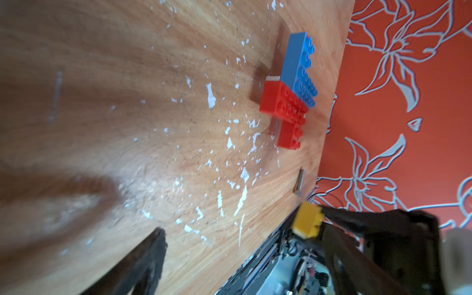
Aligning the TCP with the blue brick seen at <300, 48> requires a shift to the right.
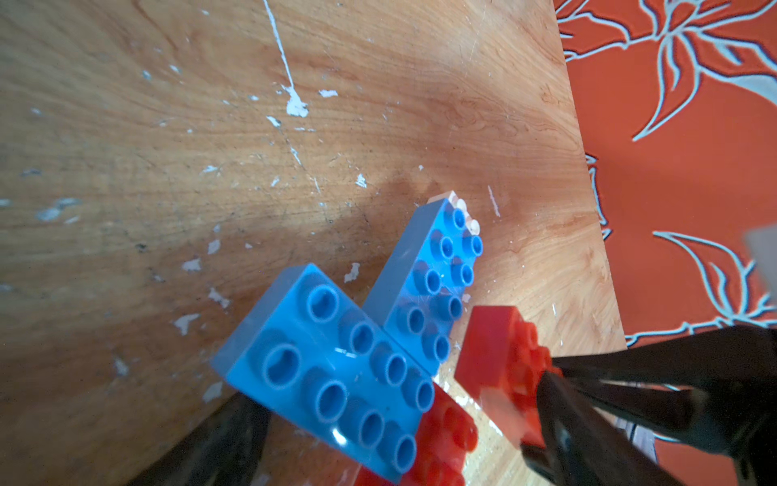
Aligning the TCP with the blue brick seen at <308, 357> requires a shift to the left.
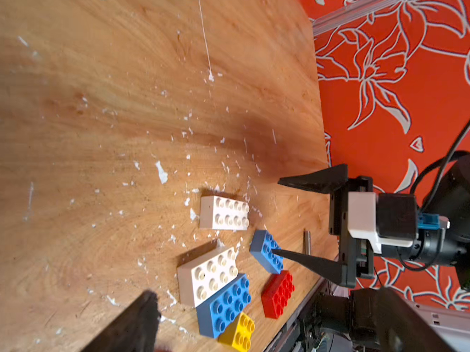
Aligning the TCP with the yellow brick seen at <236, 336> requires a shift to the left.
